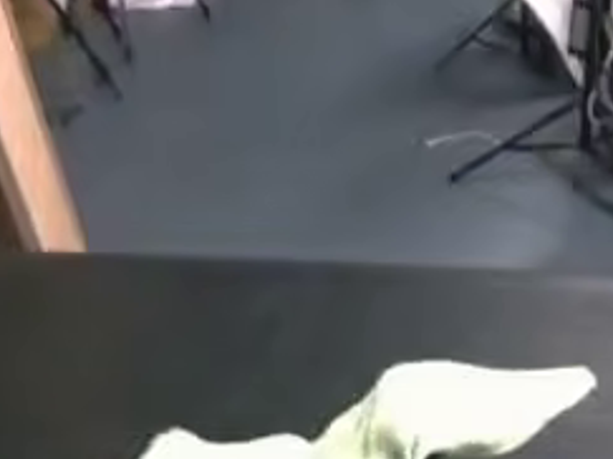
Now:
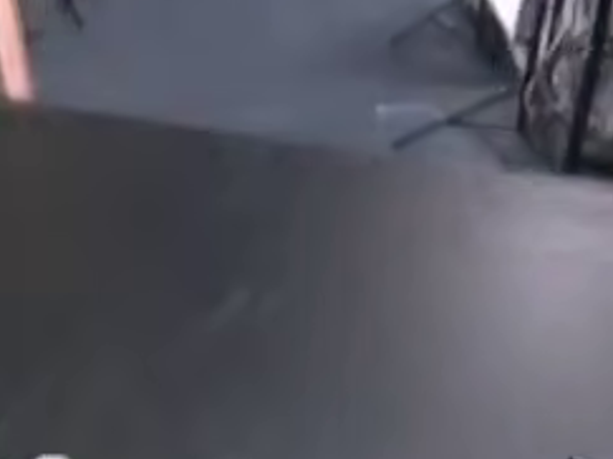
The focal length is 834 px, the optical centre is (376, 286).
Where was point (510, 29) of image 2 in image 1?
[560, 38]
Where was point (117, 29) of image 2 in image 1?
[154, 93]
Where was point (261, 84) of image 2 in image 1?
[304, 131]
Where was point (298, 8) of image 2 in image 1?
[334, 46]
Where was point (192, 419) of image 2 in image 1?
out of view
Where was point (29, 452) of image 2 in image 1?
out of view
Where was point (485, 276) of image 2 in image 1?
out of view
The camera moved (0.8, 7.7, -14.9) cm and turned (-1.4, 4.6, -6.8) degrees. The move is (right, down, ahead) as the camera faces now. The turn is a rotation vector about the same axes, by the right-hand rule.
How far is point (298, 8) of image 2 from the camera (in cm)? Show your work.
Same point in image 1: (334, 46)
Lens distortion: small
Corrected for the turn = (334, 46) rotated by (1.4, -4.6, 6.8) degrees = (296, 15)
Parallax in y = 15 - 8 = 7 px, too small to triangulate
Estimated depth ≈ 367.0 cm
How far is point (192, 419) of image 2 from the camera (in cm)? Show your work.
Same point in image 1: out of view, so can't triangulate
Estimated depth ≈ 33.1 cm
